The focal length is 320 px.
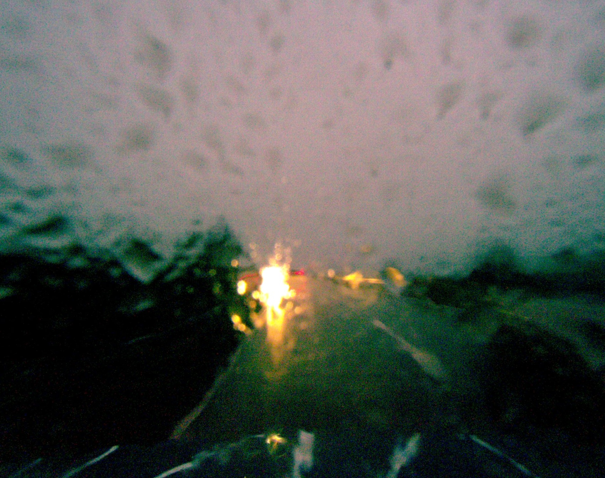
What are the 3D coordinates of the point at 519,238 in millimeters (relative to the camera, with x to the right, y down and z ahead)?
(1666, 2, 2451)

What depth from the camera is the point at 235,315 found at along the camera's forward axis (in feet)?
38.2

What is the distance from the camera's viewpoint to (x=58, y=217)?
1347cm

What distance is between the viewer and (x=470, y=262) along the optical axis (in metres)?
23.7

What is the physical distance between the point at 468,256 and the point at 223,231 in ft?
73.4

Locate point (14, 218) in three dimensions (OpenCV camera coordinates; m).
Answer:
(-10.95, -0.74, 12.77)

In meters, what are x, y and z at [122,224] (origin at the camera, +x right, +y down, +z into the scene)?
(-9.44, -0.70, 17.51)

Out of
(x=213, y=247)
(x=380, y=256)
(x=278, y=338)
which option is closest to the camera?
(x=380, y=256)

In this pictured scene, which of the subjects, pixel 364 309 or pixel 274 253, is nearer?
pixel 274 253

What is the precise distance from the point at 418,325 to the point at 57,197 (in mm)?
14425

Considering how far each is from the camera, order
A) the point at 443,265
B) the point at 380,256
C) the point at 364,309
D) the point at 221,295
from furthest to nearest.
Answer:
1. the point at 443,265
2. the point at 221,295
3. the point at 364,309
4. the point at 380,256

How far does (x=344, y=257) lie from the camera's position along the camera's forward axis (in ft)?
10.6

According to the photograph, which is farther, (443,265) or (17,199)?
(443,265)

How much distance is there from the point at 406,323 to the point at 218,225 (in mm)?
27201

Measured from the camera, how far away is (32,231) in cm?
1477

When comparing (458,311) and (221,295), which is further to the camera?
(221,295)

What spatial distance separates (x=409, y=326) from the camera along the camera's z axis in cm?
861

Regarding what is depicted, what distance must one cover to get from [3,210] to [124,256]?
17.9 ft

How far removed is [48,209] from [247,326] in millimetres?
9717

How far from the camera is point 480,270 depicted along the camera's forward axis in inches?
861

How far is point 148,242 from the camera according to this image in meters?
18.3

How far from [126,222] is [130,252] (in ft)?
5.14

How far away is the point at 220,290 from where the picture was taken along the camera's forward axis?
23.3 metres
